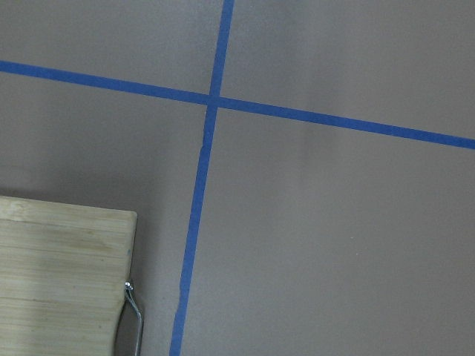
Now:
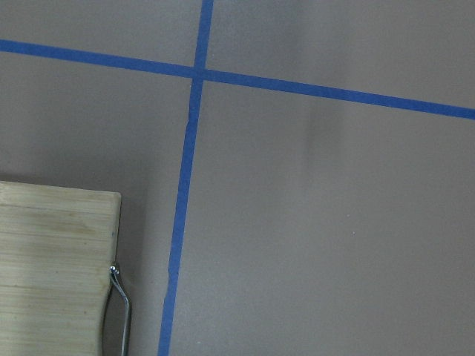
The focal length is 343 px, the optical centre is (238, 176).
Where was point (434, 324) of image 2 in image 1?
[431, 343]
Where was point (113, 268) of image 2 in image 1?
[127, 284]
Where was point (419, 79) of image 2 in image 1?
[419, 110]
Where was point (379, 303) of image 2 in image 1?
[379, 322]
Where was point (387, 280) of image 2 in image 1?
[387, 300]
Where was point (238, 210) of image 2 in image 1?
[247, 230]
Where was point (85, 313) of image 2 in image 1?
[100, 327]
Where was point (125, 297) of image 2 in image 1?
[138, 313]
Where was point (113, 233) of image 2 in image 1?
[129, 251]
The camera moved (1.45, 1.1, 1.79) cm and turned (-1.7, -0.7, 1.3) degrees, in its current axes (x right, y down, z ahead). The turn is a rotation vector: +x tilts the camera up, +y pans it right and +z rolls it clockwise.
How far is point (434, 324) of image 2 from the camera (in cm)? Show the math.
In image 1: (431, 343)
Lens distortion: small
Without the rotation = (431, 343) rotated by (1.7, 0.7, -1.3) degrees = (437, 327)
Disparity in x = 437 - 434 = 3 px, too small to triangulate
Depth ≈ 34.0 cm
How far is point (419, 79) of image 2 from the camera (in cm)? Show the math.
In image 1: (419, 110)
Lens distortion: small
Without the rotation = (419, 110) rotated by (1.7, 0.7, -1.3) degrees = (424, 95)
Disparity in y = 95 - 79 = 16 px
Pixels from centre = 95 - 176 = -81 px
Depth = (focal length · move down - pixels from centre · move ahead) / disparity = (343 · 1.1 - (-81) · 1.79) / 16 = (377.3 - (-144.99)) / 16 = 522.29 / 16 = 32.6 cm
